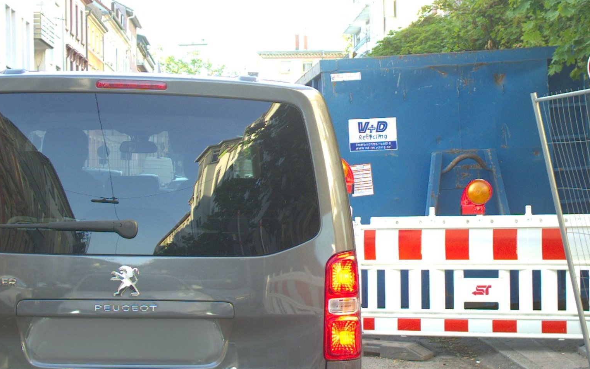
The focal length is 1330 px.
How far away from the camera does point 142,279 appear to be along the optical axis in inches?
188

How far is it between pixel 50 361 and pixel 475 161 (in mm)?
7698

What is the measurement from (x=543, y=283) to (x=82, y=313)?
8.31m

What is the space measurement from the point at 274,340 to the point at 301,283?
0.23 metres

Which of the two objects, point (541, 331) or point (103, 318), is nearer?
point (103, 318)

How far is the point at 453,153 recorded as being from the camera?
12323 mm

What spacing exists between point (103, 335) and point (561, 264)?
636 centimetres

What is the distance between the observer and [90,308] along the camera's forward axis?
15.6ft

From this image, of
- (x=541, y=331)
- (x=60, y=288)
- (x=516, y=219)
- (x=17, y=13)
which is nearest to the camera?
(x=60, y=288)

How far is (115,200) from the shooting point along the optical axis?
15.9 ft

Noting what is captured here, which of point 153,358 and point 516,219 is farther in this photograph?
point 516,219

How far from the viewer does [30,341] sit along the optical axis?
4.72 meters

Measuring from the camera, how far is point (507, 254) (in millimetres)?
10724

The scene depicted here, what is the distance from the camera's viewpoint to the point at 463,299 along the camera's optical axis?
1151 cm

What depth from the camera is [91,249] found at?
15.6 feet

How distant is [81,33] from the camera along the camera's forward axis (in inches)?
2468

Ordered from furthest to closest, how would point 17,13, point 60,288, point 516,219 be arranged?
point 17,13
point 516,219
point 60,288

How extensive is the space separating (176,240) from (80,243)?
352 millimetres

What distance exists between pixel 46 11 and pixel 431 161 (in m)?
44.0

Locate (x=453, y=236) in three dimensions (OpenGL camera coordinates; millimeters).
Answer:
(1296, -421, -10886)

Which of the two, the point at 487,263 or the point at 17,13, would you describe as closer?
the point at 487,263

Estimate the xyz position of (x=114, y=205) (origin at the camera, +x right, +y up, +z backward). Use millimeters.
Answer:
(-663, -75, -4860)

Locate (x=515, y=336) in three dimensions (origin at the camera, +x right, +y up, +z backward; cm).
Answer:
(177, -122, -1067)
